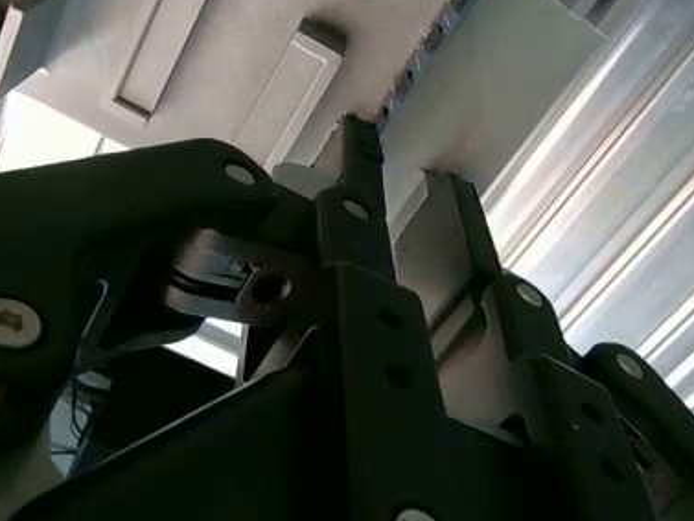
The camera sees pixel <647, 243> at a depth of twenty-nine centimetres.
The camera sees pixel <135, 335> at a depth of eleven centimetres.
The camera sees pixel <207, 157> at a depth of eleven centimetres.
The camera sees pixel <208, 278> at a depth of eleven centimetres.
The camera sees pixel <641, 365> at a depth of thirteen centimetres.
